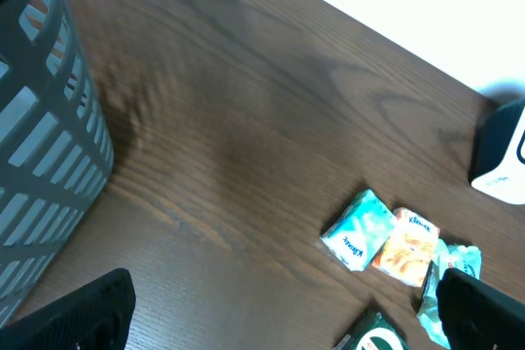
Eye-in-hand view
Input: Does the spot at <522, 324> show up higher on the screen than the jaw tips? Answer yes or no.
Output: No.
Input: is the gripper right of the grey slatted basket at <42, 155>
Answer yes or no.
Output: Yes.
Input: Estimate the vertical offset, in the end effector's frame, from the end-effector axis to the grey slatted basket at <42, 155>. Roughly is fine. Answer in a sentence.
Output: It's 1 centimetre up.
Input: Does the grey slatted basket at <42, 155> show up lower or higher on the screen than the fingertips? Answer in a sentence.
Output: The grey slatted basket at <42, 155> is higher in the image.
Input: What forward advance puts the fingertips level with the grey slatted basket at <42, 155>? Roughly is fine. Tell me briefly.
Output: 8 centimetres from the fingertips.
